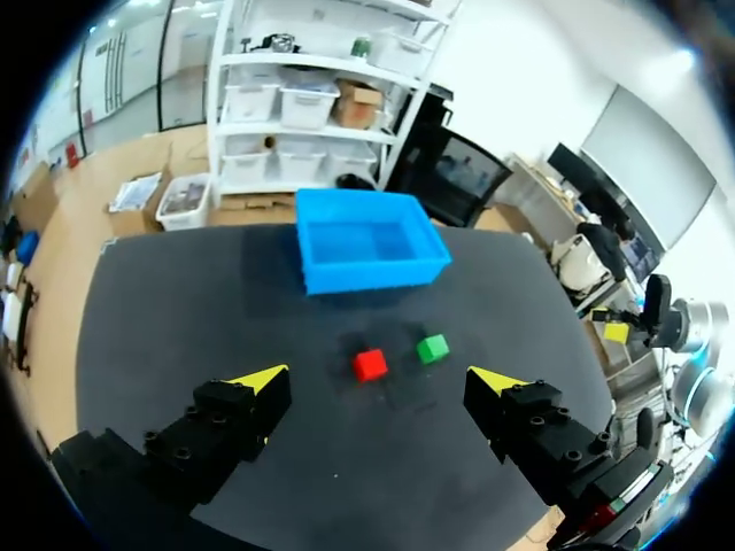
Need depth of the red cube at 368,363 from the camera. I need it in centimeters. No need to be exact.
28 centimeters
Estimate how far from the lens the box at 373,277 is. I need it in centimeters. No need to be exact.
35 centimeters
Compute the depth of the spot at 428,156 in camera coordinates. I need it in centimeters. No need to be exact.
108 centimeters
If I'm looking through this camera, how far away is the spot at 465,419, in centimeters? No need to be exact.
30 centimeters
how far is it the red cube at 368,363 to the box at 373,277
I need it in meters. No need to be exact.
0.12 meters
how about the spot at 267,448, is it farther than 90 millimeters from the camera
yes
